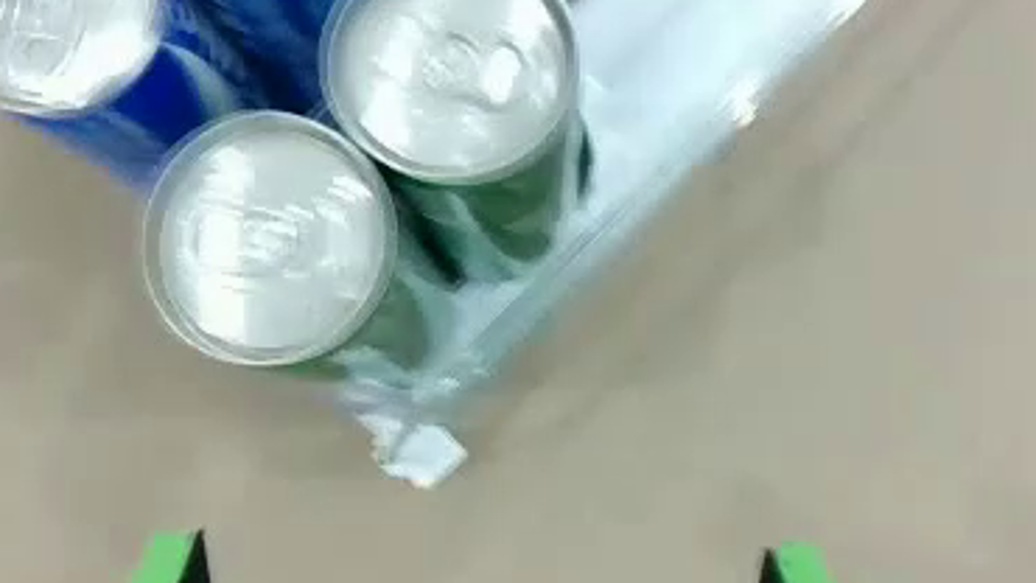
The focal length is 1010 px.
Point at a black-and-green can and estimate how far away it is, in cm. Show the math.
Pixel: (452, 60)
Edge pixels: (390, 170), (569, 22)
Apparent size = sqrt((569 - 390)^2 + (170 - 22)^2) = 232 px
True size: about 4.8 cm
Distance = focal length * true size / apparent size = 1010 * 4.8 / 232 = 20.9 cm
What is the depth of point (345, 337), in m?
0.204
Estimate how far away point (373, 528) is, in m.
0.335
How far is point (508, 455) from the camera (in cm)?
33.3
